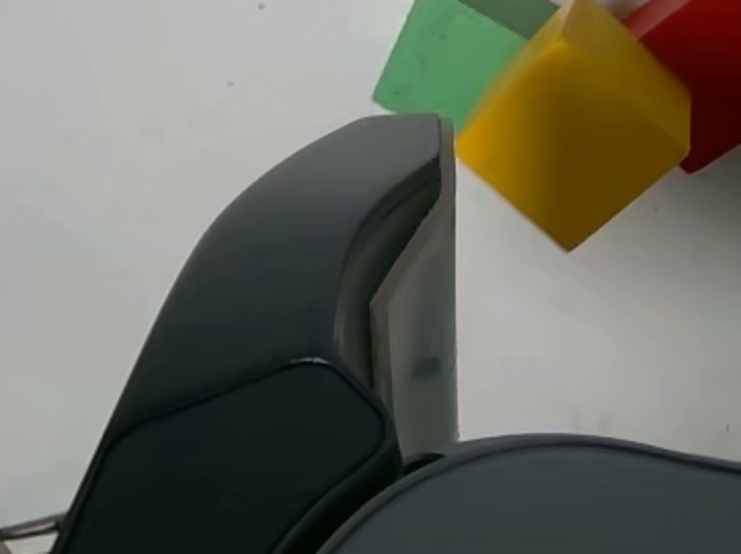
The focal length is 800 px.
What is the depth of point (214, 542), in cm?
6.3
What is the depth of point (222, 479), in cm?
6.7
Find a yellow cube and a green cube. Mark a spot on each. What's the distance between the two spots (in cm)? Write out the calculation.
Yellow cube: at (583, 122), depth ≈ 18.2 cm
Green cube: at (475, 17), depth ≈ 21.6 cm
Gap in the image plane ≈ 4.0 cm
Depth gap = 21.6 − 18.2 = 3.4 cm
Straight-line distance = √(gap in the image plane² + depth gap²) = √(4.0² + 3.4²) = 5.2 cm
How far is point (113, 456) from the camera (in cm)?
7.1
